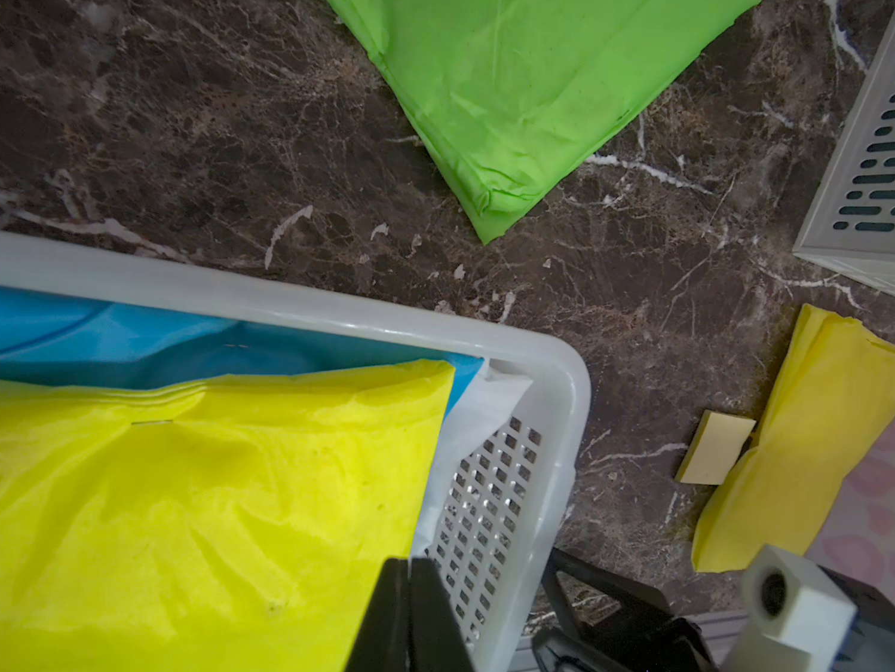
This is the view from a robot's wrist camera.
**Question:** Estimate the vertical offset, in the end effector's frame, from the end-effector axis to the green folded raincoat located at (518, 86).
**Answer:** 110 mm up

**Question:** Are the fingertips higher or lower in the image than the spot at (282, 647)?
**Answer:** higher

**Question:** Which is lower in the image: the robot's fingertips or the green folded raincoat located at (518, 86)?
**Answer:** the robot's fingertips

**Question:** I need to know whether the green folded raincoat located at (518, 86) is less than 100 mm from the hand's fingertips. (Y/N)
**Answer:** N

